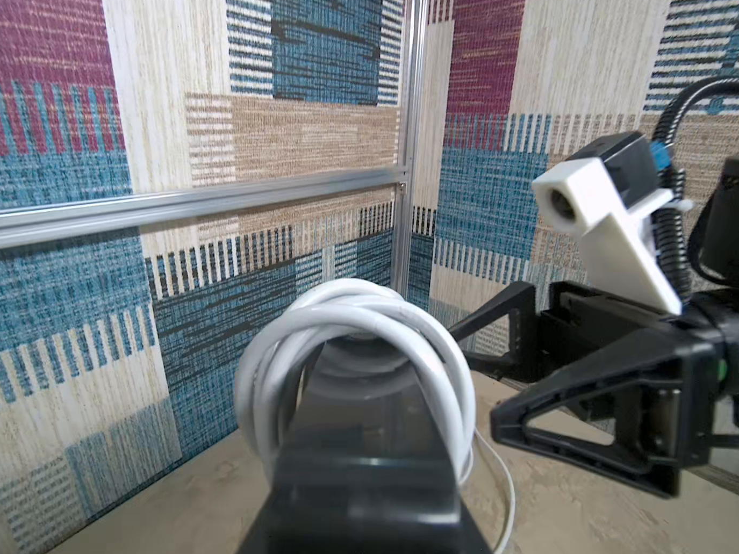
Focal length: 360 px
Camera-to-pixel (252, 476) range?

0.540 metres

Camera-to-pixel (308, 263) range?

0.691 metres

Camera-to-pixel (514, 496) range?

0.533 metres

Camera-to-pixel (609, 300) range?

0.203 metres

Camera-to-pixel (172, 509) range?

0.490 metres

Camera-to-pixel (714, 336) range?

0.155 metres

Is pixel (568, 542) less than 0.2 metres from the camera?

Nope

